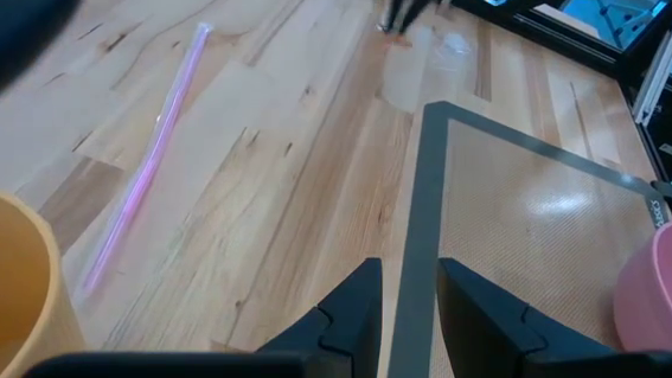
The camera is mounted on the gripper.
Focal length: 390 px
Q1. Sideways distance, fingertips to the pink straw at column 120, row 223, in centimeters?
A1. left 16.6

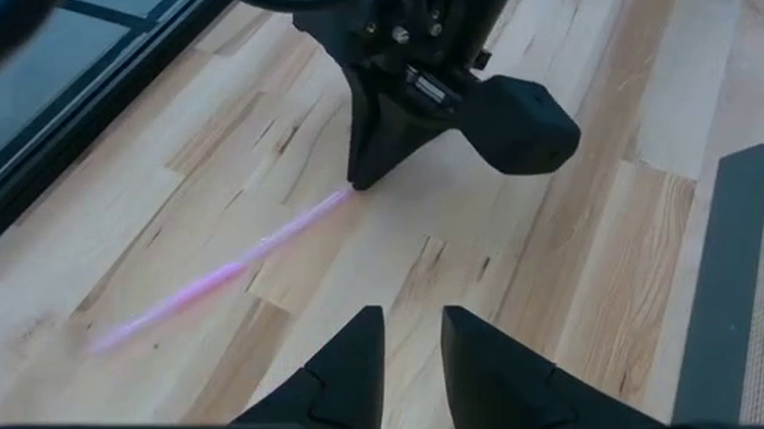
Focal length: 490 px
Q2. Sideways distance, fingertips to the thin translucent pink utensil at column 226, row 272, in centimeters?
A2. left 10.0

